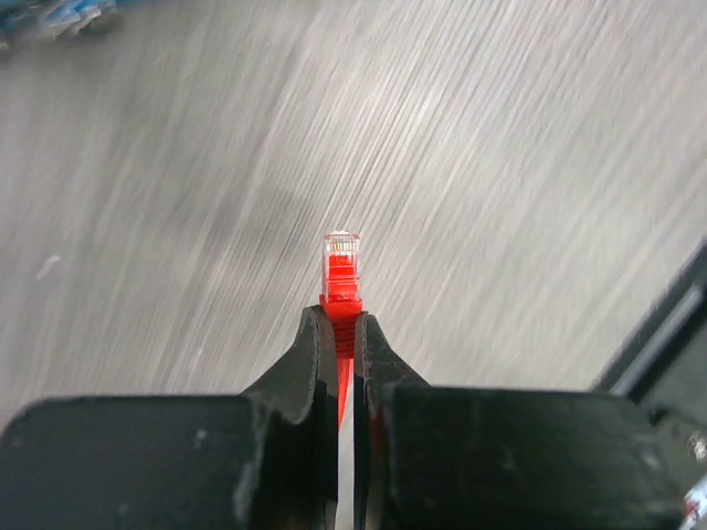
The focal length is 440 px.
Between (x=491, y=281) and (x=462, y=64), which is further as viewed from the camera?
(x=491, y=281)

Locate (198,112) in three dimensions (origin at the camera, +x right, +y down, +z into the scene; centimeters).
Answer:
(-6.0, -6.0, 16.5)

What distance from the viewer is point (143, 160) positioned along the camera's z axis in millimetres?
168

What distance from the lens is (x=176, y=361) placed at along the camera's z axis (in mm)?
204

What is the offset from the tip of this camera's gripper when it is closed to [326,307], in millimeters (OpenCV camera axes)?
(-5, -6, -14)

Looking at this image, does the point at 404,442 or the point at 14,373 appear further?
the point at 14,373

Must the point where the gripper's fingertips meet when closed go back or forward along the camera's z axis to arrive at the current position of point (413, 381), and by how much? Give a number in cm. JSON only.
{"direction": "back", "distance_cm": 6.1}

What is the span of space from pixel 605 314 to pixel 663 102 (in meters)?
0.109

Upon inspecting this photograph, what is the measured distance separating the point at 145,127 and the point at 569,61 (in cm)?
17.5

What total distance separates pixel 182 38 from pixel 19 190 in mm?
86

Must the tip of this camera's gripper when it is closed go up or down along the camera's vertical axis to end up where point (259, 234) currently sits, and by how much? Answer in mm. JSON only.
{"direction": "up", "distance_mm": 32}

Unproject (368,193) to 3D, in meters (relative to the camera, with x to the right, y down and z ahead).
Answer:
(0.006, -0.032, 0.189)

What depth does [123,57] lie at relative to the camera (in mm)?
155

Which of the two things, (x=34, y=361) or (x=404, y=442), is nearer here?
(x=404, y=442)

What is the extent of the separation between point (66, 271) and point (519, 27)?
211 millimetres

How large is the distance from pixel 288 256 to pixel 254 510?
0.504 feet

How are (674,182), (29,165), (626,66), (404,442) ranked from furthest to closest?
1. (674,182)
2. (626,66)
3. (29,165)
4. (404,442)

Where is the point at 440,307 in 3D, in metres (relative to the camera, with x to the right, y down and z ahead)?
(0.043, 0.020, 0.217)

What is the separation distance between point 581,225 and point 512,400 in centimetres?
20.7

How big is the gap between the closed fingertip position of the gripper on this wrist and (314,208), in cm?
6.0

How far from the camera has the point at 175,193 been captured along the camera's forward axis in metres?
0.175

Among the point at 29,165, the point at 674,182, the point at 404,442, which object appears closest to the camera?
the point at 404,442

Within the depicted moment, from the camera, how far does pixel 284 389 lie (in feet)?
0.268

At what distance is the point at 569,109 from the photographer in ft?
0.621

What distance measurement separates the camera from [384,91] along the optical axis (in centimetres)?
17.4

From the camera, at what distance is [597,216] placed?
0.212m

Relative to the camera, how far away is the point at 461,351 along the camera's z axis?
230mm
